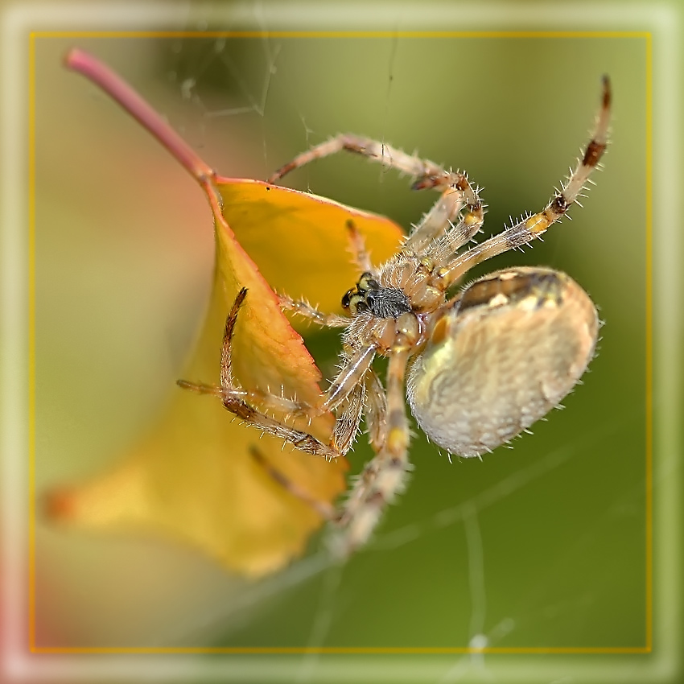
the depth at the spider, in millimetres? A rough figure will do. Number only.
53
